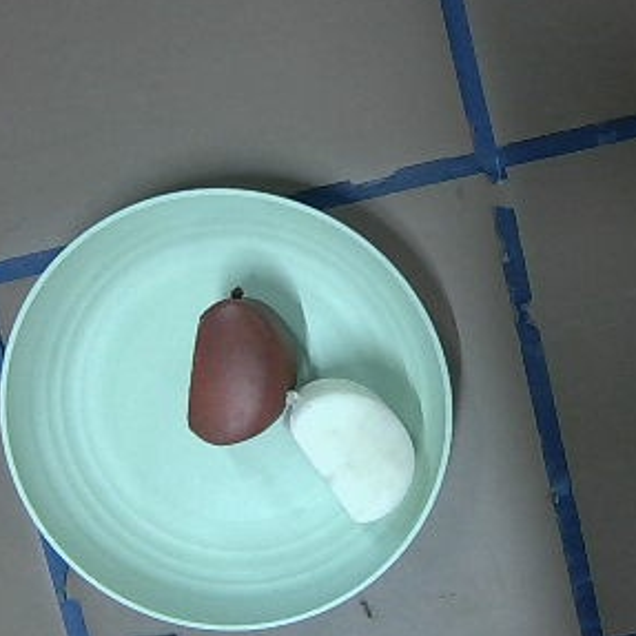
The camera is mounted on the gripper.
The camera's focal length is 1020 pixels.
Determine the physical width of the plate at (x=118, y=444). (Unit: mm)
201 millimeters

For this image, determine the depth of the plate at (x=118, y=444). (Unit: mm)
479 millimeters

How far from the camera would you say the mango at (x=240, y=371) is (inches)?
17.0 inches

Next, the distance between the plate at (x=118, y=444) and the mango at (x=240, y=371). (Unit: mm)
89 millimeters

